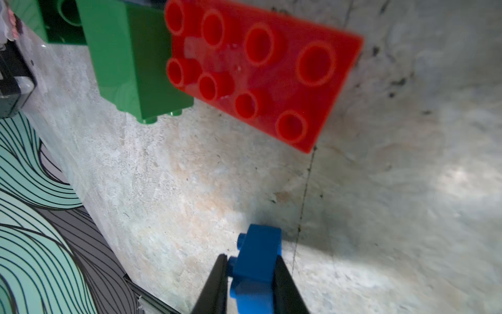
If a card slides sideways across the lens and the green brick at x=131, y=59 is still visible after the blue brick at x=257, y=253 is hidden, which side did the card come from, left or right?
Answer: right
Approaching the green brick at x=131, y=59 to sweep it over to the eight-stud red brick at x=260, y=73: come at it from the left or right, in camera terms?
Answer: left
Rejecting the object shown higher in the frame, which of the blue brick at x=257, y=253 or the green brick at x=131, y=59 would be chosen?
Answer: the blue brick
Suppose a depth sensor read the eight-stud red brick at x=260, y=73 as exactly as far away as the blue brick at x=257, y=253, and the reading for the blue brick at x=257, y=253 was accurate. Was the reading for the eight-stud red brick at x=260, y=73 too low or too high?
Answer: too high
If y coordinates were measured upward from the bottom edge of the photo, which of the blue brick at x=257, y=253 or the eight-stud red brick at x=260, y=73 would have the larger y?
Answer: the eight-stud red brick
